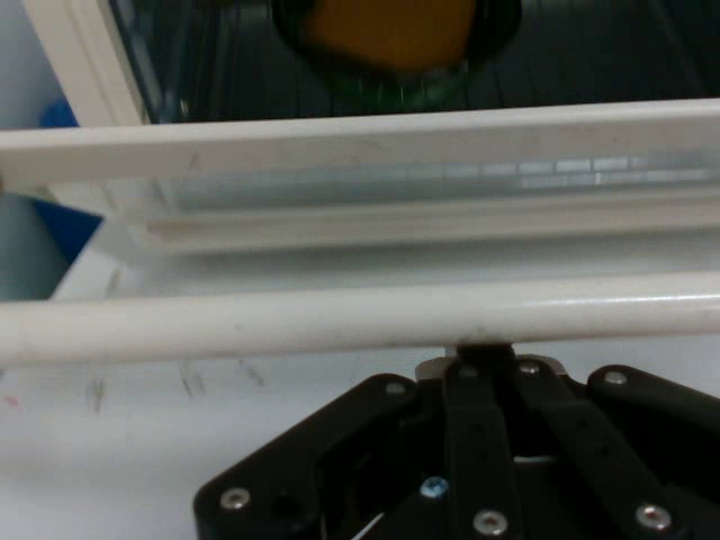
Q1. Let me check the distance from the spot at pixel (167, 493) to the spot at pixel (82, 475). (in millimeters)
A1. 47 millimeters.

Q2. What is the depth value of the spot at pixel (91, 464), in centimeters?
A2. 36.7 centimeters.

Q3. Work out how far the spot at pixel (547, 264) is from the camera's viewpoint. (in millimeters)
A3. 444 millimeters.

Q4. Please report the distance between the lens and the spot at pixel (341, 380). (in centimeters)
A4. 39.3 centimeters.

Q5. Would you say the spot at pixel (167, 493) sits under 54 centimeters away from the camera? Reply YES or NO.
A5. YES.

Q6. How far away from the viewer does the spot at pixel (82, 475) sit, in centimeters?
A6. 36.3 centimeters.

